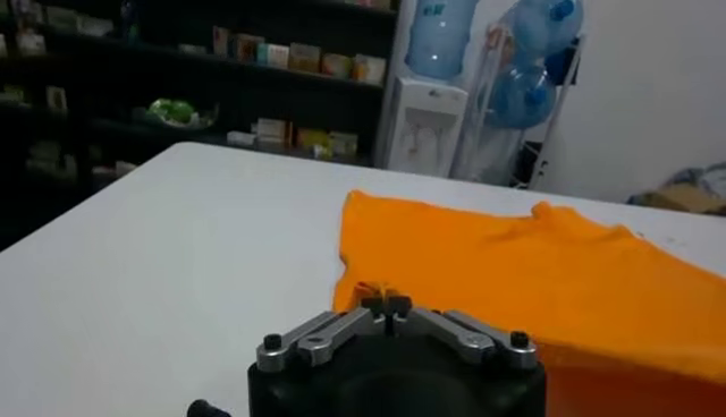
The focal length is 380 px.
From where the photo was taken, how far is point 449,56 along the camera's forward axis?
5.352ft

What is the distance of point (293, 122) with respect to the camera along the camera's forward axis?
1.995 m

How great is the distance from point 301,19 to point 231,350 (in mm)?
1872

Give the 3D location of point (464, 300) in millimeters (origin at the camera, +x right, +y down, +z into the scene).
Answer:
(108, 92, 398)

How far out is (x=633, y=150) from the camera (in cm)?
208.2

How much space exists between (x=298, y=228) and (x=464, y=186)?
38.6 cm

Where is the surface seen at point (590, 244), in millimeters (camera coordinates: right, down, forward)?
(353, 46, 577)

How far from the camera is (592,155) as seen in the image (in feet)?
6.867

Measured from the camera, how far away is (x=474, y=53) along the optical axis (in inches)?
73.56

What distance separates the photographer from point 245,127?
6.580 feet

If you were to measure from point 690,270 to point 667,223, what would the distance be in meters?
0.231

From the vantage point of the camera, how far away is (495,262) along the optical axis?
1.593 ft

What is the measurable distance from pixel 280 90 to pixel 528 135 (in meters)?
1.338

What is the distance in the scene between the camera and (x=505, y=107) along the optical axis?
1620mm

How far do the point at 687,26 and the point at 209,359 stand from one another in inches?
99.26

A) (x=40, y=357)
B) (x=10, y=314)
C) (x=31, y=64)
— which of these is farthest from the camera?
(x=31, y=64)

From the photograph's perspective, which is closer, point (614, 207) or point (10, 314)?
point (10, 314)

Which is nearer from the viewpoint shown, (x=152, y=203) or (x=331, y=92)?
(x=152, y=203)

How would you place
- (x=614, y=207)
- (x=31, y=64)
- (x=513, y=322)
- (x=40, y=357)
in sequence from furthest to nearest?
(x=31, y=64) > (x=614, y=207) > (x=513, y=322) > (x=40, y=357)

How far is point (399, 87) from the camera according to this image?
1.649 metres

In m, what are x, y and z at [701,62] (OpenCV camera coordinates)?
(1.724, -0.773, 1.895)

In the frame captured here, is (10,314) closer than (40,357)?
No

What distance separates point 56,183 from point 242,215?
199.9 cm
